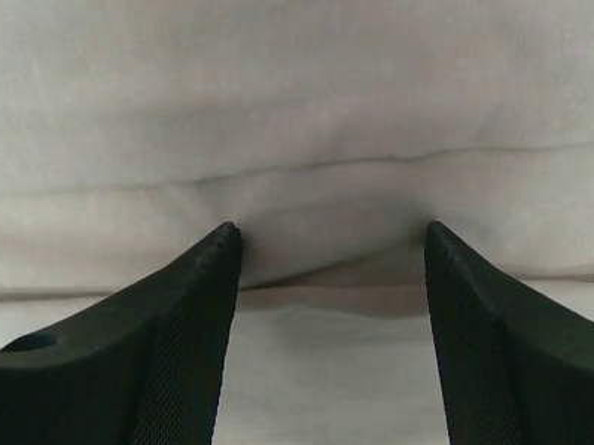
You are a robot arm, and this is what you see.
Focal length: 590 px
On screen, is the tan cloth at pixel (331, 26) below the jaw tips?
No.
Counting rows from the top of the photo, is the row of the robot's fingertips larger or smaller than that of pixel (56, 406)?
The row number is smaller for the robot's fingertips.
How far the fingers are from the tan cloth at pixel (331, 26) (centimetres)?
Something like 5.2 cm.
